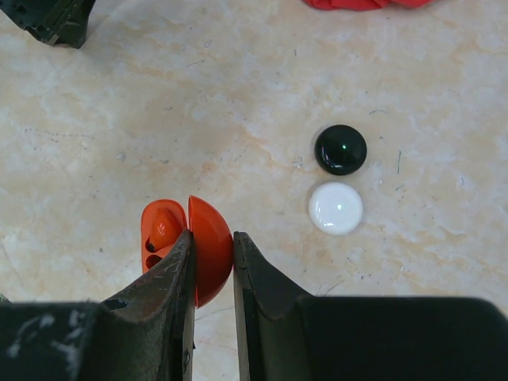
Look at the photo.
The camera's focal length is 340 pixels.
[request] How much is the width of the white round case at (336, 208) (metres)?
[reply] 0.048 metres or so.
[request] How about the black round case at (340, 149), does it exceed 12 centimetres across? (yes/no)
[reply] no
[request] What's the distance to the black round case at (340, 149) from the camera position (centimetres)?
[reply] Depth: 31.7 centimetres.
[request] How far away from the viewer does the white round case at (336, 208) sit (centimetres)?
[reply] It's roughly 31.0 centimetres from the lens.
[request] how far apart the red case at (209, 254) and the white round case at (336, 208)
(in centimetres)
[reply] ~20.5 centimetres
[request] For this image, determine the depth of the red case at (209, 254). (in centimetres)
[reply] Its depth is about 13.4 centimetres.
